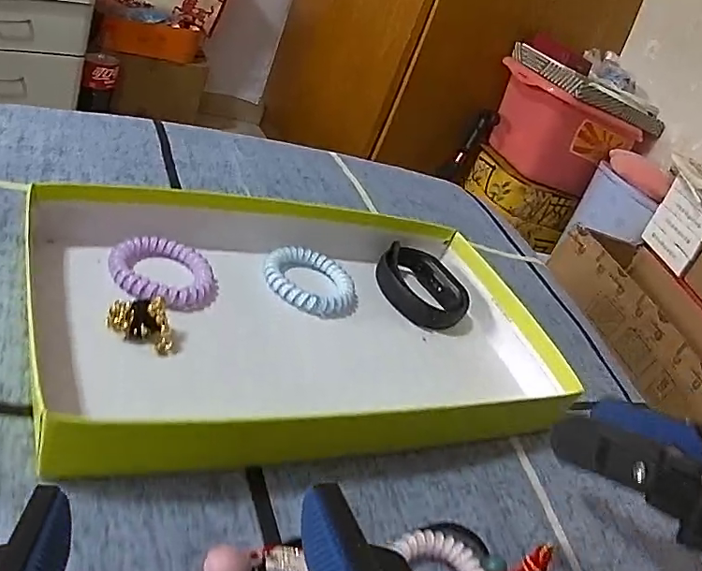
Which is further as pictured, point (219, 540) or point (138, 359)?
point (138, 359)

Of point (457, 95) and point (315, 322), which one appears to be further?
point (457, 95)

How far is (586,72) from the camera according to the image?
112.3cm

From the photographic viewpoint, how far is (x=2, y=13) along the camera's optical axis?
3.373 feet

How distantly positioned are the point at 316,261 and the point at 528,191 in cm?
94.7

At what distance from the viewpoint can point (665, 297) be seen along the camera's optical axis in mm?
915

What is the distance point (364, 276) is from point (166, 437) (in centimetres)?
20.3

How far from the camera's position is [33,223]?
0.250m

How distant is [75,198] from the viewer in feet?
0.857

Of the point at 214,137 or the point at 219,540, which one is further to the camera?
the point at 214,137

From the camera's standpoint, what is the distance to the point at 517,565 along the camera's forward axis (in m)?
0.229

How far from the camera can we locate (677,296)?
90.2 centimetres

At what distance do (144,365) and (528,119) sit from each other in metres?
1.094

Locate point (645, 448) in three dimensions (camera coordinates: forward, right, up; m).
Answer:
(0.173, 0.104, -0.050)

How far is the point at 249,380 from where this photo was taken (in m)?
0.245

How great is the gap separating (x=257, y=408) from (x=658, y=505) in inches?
6.42

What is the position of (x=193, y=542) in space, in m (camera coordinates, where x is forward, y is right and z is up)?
(0.174, -0.050, -0.086)
